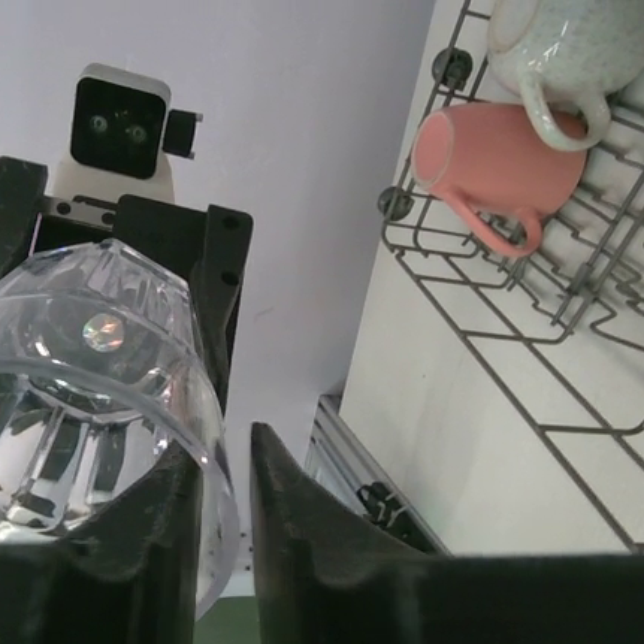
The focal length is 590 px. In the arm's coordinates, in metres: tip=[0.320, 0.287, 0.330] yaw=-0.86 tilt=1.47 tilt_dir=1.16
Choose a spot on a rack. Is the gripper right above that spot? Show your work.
Rack: pixel (605, 310)
Spot straight below the gripper: (228, 424)
Offset right in the picture ≈ -0.169 m (measured in the arm's xy plane; from this camera angle, the point appears right of the landing spot)
Offset up in the picture ≈ 0.104 m
Picture right, in the arm's axes = (cos(yaw), sin(yaw)) = (cos(-0.86), sin(-0.86)) = (0.652, -0.758)
Picture up, in the arm's axes = (-sin(yaw), cos(yaw)) = (0.758, 0.652)
Move = offset right * picture right + offset up * picture up = -0.169 * (0.652, -0.758) + 0.104 * (0.758, 0.652) = (-0.031, 0.196) m
Goal = tip + move = (0.320, 0.287) + (-0.031, 0.196) = (0.289, 0.483) m
Length of the move = sqrt((-0.031)^2 + 0.196^2) = 0.198 m
Lined up (within 0.02 m)? 0.198 >= 0.02, so no
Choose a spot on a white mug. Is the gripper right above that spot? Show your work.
White mug: pixel (555, 51)
Spot straight below the gripper: (228, 424)
Offset right in the picture ≈ -0.109 m (measured in the arm's xy plane; from this camera angle, the point appears right of the landing spot)
Offset up in the picture ≈ 0.250 m
Picture right, in the arm's axes = (cos(yaw), sin(yaw)) = (cos(-0.86), sin(-0.86)) = (0.652, -0.758)
Picture up, in the arm's axes = (-sin(yaw), cos(yaw)) = (0.758, 0.652)
Move = offset right * picture right + offset up * picture up = -0.109 * (0.652, -0.758) + 0.250 * (0.758, 0.652) = (0.118, 0.246) m
Goal = tip + move = (0.320, 0.287) + (0.118, 0.246) = (0.438, 0.533) m
Length of the move = sqrt(0.118^2 + 0.246^2) = 0.273 m
Lined up (within 0.02 m)? 0.273 >= 0.02, so no
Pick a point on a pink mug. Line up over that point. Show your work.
Pink mug: pixel (478, 156)
Spot straight below the gripper: (228, 424)
Offset right in the picture ≈ -0.176 m (measured in the arm's xy plane; from this camera angle, the point appears right of the landing spot)
Offset up in the picture ≈ 0.214 m
Picture right, in the arm's axes = (cos(yaw), sin(yaw)) = (cos(-0.86), sin(-0.86)) = (0.652, -0.758)
Picture up, in the arm's axes = (-sin(yaw), cos(yaw)) = (0.758, 0.652)
Move = offset right * picture right + offset up * picture up = -0.176 * (0.652, -0.758) + 0.214 * (0.758, 0.652) = (0.047, 0.273) m
Goal = tip + move = (0.320, 0.287) + (0.047, 0.273) = (0.367, 0.560) m
Length of the move = sqrt(0.047^2 + 0.273^2) = 0.277 m
Already lined up (within 0.02 m)? 0.277 >= 0.02, so no
